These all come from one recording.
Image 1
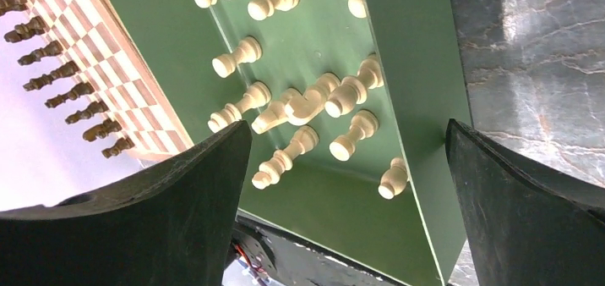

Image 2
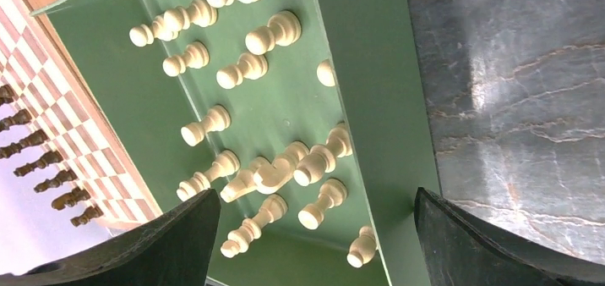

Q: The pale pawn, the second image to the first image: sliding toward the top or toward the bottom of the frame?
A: Toward the top.
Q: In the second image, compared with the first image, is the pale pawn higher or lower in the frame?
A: Lower.
